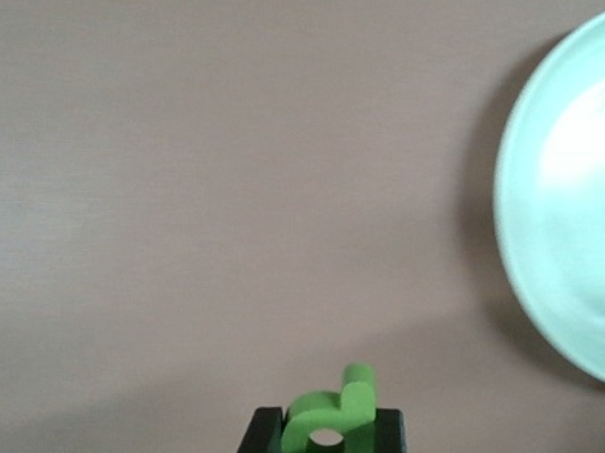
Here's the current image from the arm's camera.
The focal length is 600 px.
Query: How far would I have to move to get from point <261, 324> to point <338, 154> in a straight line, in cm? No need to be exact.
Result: 9 cm
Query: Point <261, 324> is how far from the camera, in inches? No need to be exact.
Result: 12 in
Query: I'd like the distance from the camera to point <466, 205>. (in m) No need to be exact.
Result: 0.30 m
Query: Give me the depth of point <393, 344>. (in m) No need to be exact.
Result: 0.30 m
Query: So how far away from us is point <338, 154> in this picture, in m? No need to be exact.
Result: 0.29 m
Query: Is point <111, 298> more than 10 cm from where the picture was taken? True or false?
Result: true
